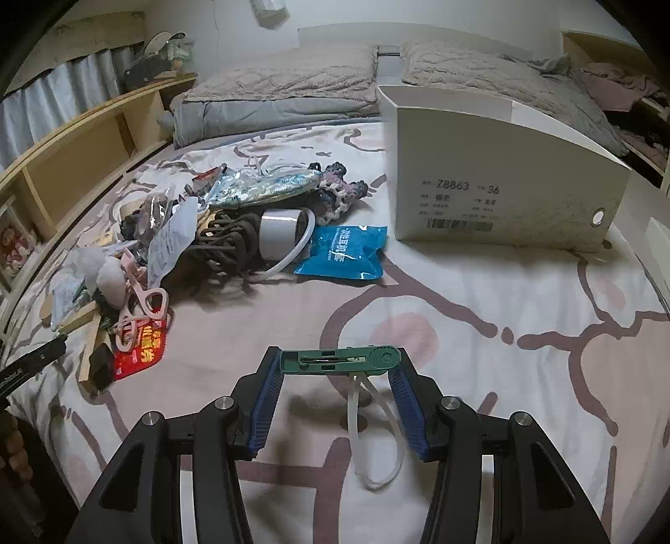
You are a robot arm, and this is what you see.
### What does the green clip measure across, in mm? Just the number.
11

### I'd like the distance from the camera to the white rectangular cardboard box at column 482, row 168. (Unit: mm) Just the number.
157

### If you stretched a string from the white rectangular cardboard box at column 482, row 168 straight to the green clip at column 373, row 359, how long would it be, in mm? Just the number.
161

